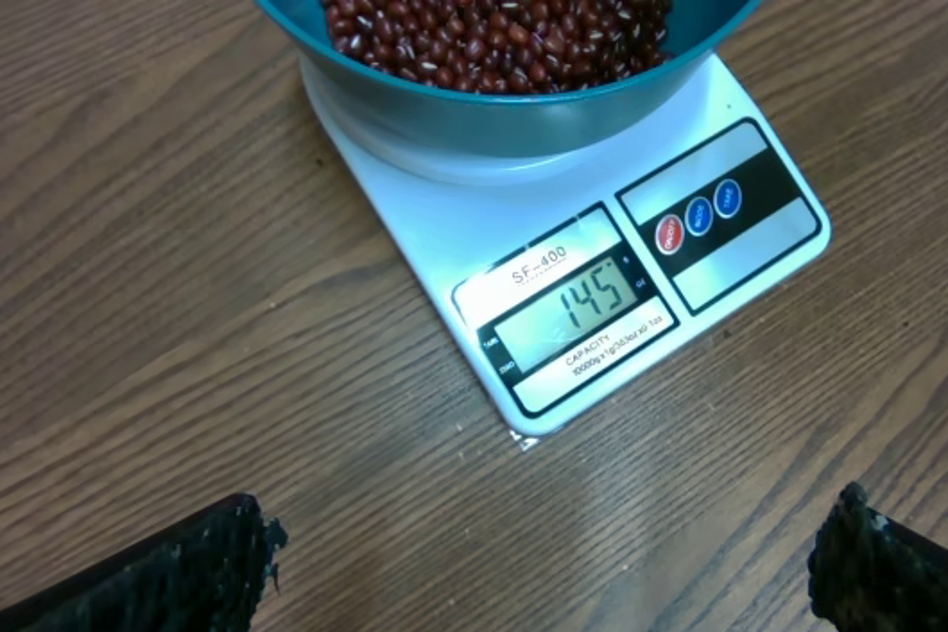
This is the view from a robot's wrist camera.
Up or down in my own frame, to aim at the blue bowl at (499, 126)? I'd say up.
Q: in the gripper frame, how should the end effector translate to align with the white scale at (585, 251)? Slide 1.2 centimetres to the right and 0.0 centimetres up.
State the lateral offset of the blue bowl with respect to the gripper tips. Roughly 1.4 centimetres to the left for the blue bowl.
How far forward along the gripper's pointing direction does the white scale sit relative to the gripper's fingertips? 13.9 centimetres along the approach axis.
